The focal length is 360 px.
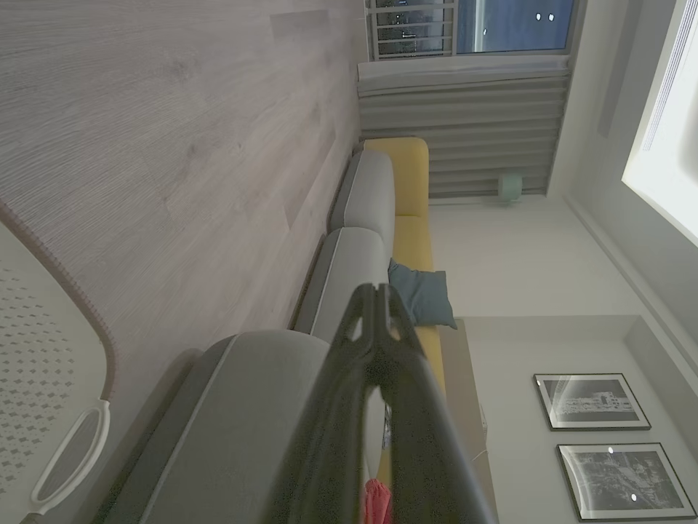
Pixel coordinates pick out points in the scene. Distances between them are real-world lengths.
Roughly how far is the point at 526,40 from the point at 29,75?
3802 mm

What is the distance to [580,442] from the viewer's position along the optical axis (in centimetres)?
199.1

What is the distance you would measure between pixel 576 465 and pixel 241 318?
2050 millimetres

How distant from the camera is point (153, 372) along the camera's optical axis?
0.716 m

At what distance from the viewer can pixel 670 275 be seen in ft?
7.530

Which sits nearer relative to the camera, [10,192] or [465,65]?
[10,192]

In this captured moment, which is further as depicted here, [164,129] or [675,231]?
[675,231]

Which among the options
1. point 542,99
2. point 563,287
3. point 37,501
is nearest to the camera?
point 37,501

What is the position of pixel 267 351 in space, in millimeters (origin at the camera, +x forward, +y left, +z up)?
(734, 160, -178)

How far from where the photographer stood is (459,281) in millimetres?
2818

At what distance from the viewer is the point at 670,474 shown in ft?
5.810

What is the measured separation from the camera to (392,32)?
3.271 meters

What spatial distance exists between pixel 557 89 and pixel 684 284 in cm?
203.2

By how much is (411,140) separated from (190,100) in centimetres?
236.0

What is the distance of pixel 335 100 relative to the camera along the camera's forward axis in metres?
2.408

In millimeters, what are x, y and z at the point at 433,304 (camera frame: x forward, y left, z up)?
(2116, -508, -256)

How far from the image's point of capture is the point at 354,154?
2967mm
